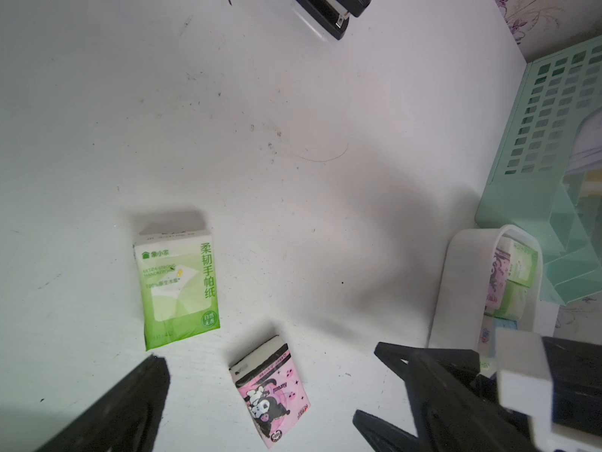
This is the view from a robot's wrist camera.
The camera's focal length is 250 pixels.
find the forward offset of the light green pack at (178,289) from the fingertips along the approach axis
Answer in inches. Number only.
3.2
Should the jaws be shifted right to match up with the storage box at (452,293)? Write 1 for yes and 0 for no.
1
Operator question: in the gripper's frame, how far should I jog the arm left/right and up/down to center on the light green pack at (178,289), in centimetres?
left: 8.0 / down: 3.5
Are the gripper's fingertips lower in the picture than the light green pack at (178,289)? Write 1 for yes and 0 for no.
1
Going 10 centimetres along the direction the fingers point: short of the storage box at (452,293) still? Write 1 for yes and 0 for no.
1
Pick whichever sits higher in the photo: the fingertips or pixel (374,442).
the fingertips
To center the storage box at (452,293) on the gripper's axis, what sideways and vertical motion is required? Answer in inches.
right: 9.0 / down: 6.0
